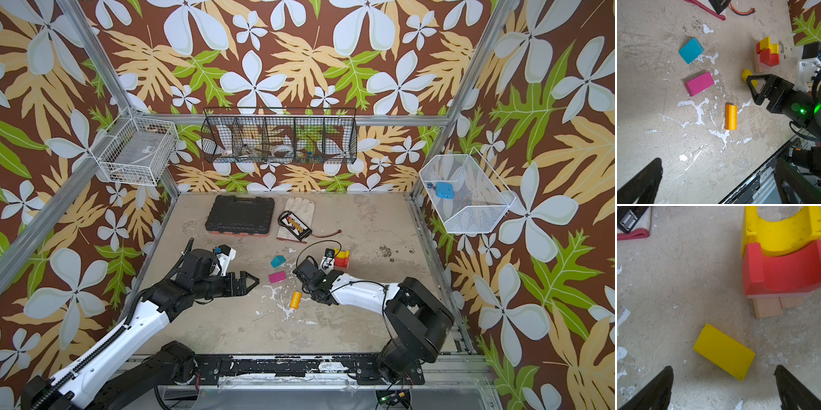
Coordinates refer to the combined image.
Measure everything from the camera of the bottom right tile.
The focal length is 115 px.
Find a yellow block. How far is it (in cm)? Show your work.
Location: (724, 351)
Opposite edges: (699, 336), (749, 367)
Size in pixels = sqrt((749 - 699)^2 + (367 - 336)^2) = 59 px
Actual size: about 5.8 cm
Depth = focal length * actual size / size in pixels = 115 * 5.8 / 59 = 11.3 cm
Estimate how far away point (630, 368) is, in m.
0.129
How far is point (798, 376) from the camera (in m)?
0.123
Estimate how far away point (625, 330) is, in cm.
13.6
